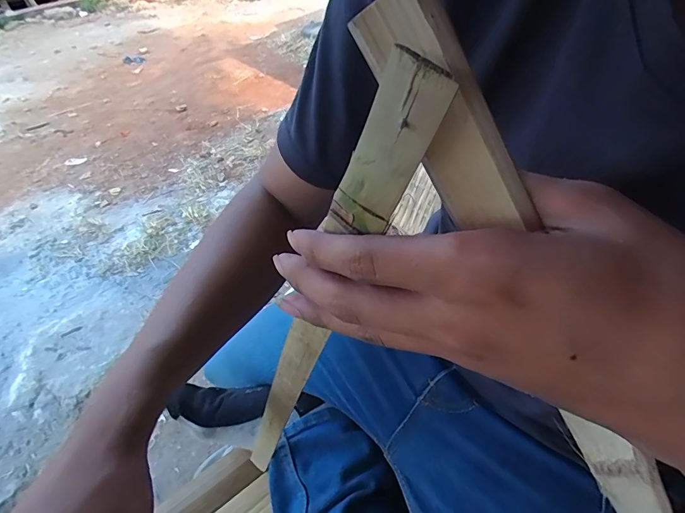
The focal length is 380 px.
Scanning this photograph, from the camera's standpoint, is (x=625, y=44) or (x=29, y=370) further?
(x=29, y=370)

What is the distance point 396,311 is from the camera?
0.145 metres

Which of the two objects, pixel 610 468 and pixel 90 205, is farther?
pixel 90 205

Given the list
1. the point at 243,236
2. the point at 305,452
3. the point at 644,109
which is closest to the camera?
the point at 644,109

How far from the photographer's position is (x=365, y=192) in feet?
0.469

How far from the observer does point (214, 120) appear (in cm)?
252.9

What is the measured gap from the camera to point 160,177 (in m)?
2.075

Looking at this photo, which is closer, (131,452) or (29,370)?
(131,452)

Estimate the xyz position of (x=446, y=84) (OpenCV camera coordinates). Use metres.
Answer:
(0.030, -0.049, 0.109)

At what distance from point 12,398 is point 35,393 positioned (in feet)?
0.225

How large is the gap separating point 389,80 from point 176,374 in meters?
0.253

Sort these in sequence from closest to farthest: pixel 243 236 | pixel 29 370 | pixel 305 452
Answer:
pixel 243 236 < pixel 305 452 < pixel 29 370

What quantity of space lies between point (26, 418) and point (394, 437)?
51.36 inches

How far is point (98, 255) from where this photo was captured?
1.634 m

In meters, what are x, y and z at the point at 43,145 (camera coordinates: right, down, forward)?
(-1.788, -0.664, 2.296)

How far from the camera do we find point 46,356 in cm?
127.2

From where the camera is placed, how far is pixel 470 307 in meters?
0.127

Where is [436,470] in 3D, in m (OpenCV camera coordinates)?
(0.083, 0.189, 0.340)

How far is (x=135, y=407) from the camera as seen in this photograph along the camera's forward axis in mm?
251

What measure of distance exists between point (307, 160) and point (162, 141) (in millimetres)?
2385

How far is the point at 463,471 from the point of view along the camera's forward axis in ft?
1.087

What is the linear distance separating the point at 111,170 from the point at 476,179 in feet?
7.954

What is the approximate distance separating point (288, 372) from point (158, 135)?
2.533 m
